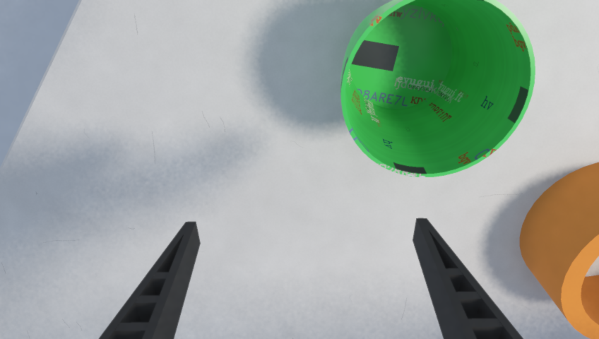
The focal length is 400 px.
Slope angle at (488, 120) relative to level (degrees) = 86
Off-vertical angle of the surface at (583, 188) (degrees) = 0
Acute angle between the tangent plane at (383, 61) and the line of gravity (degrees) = 90
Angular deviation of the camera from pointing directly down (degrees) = 25
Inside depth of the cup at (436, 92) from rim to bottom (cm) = 6.7
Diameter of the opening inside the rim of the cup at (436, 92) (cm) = 6.6
